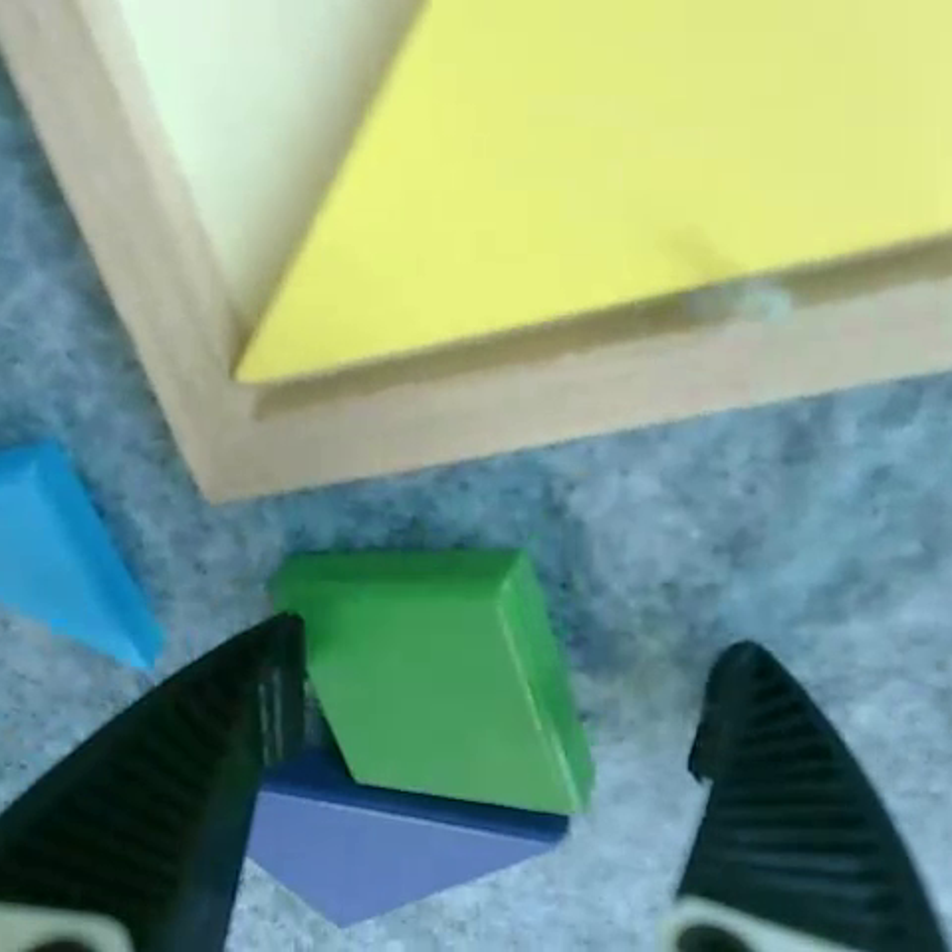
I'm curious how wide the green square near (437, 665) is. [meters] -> Something like 0.034 m.
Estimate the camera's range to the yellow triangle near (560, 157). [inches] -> The yellow triangle near (560, 157) sits about 3.1 in away.
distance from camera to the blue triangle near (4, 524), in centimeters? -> Looks like 11.2 cm.
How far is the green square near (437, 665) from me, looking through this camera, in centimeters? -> Estimated at 11.2 cm.
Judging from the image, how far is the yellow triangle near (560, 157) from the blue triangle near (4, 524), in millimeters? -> It comes to 78 mm.
